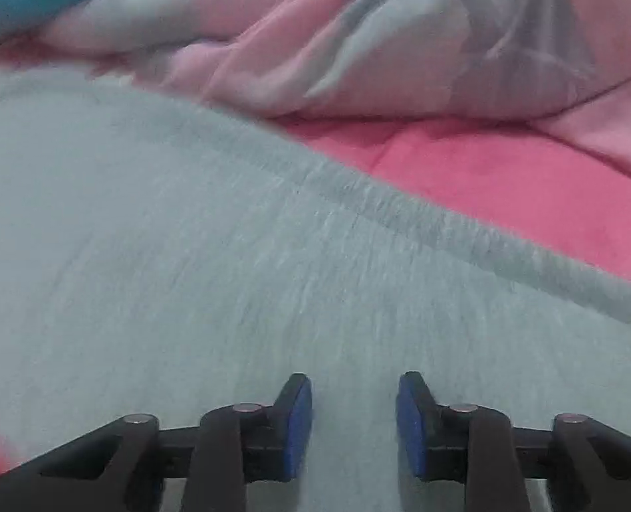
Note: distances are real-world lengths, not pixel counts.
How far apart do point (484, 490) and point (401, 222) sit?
141 millimetres

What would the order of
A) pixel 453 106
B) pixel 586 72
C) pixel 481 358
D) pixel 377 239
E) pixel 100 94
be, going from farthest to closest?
pixel 100 94
pixel 453 106
pixel 586 72
pixel 377 239
pixel 481 358

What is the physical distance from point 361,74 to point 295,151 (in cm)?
6.4

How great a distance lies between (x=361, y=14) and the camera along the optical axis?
238 millimetres

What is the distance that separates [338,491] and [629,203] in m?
0.186

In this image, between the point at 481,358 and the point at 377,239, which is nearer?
the point at 481,358

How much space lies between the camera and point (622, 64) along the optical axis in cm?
22.0

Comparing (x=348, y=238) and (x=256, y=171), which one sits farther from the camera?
(x=256, y=171)

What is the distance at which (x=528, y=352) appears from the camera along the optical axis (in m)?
0.142

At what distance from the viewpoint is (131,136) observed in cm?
27.8

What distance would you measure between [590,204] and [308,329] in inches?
5.58

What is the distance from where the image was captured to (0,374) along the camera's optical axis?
162mm

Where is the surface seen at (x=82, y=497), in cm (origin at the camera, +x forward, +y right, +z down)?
(6.2, -3.6, 3.5)

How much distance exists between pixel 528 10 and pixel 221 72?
186mm

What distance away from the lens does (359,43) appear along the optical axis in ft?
0.815

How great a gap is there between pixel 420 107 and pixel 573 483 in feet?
0.792

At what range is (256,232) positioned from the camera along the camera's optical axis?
204mm

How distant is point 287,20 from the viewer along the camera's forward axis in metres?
0.258

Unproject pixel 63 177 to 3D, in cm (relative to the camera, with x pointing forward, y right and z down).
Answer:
(25.7, -14.5, -4.5)

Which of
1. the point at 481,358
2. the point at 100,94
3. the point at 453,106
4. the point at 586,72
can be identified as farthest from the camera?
the point at 100,94

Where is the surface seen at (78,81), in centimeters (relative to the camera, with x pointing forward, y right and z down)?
(37.3, -20.4, -14.9)

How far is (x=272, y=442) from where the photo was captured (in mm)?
90

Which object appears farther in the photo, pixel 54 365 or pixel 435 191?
pixel 435 191
